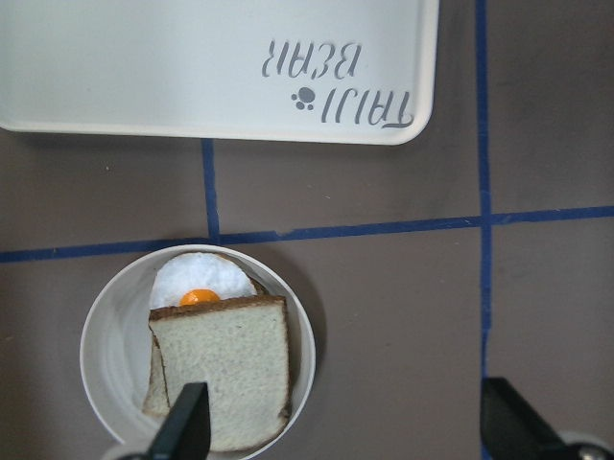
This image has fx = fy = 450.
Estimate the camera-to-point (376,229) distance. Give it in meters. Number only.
0.403
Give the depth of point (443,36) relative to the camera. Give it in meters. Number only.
0.388
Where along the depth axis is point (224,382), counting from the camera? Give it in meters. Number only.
0.371
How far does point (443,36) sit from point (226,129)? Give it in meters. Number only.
0.205
